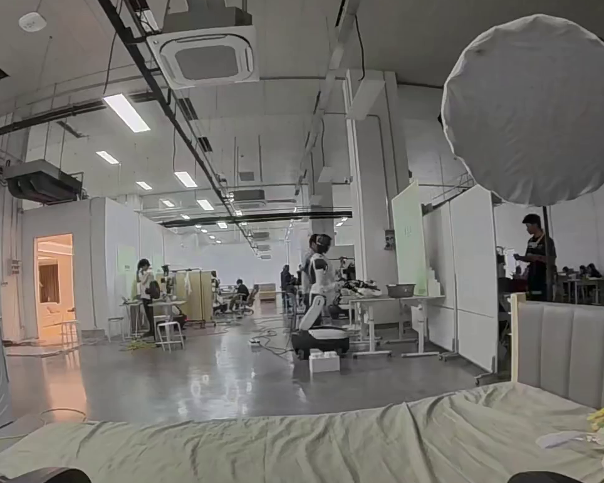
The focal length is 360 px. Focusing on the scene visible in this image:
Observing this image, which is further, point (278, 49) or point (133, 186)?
point (133, 186)

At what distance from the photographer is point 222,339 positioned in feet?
19.282

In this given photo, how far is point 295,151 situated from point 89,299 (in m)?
5.657

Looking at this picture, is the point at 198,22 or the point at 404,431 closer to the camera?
the point at 404,431

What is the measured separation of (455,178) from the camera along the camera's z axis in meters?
7.063

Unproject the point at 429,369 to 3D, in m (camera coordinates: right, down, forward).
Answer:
(1.305, 1.271, 3.302)

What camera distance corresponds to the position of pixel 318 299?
170.78 inches

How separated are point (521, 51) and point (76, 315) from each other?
25.436 feet

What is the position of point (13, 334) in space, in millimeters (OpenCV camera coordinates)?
(-5870, 1643, 5516)

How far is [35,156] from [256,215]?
16.515 feet

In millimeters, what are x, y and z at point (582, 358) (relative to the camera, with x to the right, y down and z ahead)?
(963, 358, 926)

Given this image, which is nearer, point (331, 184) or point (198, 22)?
point (198, 22)

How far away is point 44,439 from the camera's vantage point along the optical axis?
886 mm

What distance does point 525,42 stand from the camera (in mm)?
1037

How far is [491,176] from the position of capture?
55.84 inches

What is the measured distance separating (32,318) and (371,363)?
6.762m

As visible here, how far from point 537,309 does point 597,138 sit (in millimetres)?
755

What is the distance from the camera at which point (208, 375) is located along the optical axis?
369.8 cm

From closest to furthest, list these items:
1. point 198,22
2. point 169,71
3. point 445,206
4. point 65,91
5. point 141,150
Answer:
1. point 198,22
2. point 169,71
3. point 445,206
4. point 65,91
5. point 141,150

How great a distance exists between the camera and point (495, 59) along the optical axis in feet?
3.704

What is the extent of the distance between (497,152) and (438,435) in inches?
44.62

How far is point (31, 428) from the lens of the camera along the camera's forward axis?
190.7 centimetres

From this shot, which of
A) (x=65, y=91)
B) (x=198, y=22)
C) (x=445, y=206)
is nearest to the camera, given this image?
(x=198, y=22)
